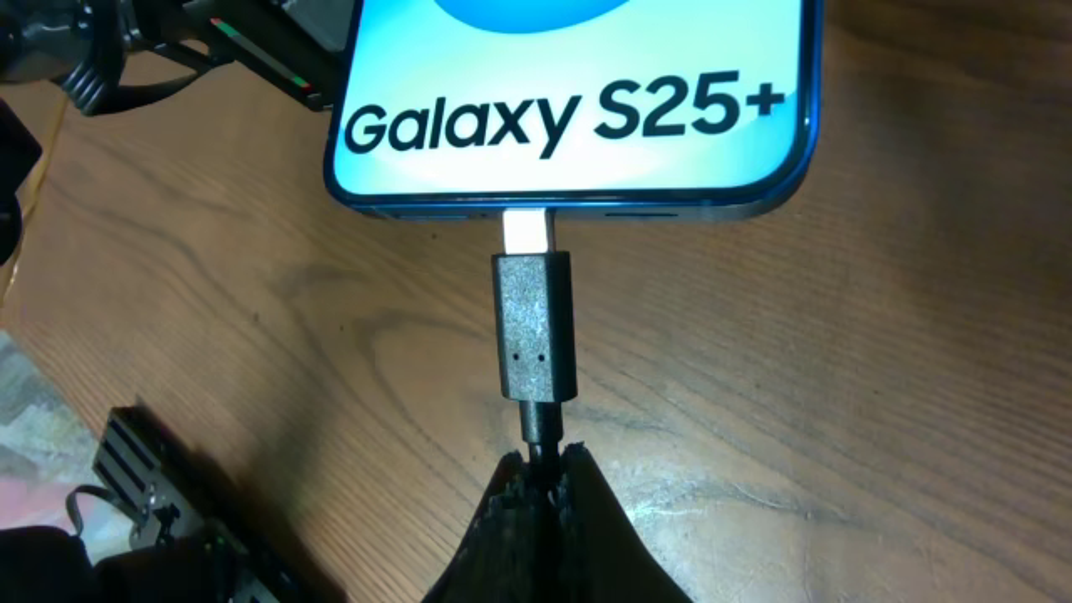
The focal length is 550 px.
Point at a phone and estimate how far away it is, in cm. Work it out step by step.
Position in the image: (593, 108)
Edge pixels: (335, 109), (818, 109)
Apparent size = 818 - 335 = 483 px
True size: about 7.4 cm
Distance = focal length * true size / apparent size = 550 * 7.4 / 483 = 8.4 cm
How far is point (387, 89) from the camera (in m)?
0.090
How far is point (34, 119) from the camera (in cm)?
66.3
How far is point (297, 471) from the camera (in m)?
0.373
